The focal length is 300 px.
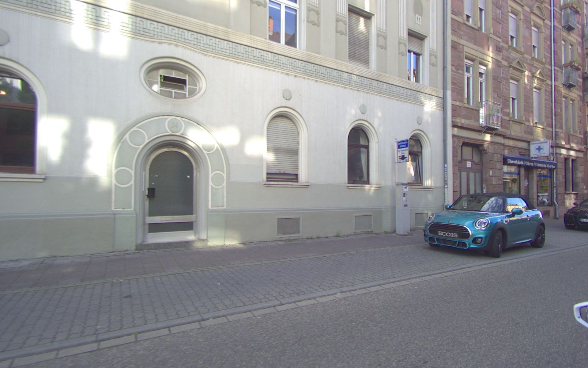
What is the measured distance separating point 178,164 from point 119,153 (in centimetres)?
133

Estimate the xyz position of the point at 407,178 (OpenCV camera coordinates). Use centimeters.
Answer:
(456, -31, 1234)

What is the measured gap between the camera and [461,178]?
43.8 feet

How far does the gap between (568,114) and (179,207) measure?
24.1 metres

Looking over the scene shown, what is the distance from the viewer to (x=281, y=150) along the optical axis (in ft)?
29.8

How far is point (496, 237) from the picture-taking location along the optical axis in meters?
6.77

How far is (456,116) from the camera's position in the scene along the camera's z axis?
12.7m

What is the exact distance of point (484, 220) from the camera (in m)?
6.88

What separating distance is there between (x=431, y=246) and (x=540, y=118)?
15194mm

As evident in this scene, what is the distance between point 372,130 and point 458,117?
16.0 ft

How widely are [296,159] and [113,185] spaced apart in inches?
191

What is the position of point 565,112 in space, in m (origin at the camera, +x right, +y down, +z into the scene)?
(16.72, -4.42, 18.73)

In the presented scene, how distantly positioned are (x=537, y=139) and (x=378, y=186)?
1125cm

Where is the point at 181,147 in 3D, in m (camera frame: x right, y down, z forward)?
(-2.89, -0.94, 7.57)

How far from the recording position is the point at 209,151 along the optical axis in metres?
7.60

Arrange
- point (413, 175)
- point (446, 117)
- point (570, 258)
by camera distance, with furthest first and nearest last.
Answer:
point (413, 175) > point (446, 117) > point (570, 258)

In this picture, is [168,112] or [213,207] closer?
[168,112]

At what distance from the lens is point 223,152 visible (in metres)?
7.80

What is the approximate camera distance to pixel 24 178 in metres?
5.82

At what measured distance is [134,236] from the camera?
6770 millimetres

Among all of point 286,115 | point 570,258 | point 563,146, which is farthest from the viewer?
point 563,146

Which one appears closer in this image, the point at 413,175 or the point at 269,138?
the point at 269,138

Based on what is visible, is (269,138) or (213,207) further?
(269,138)
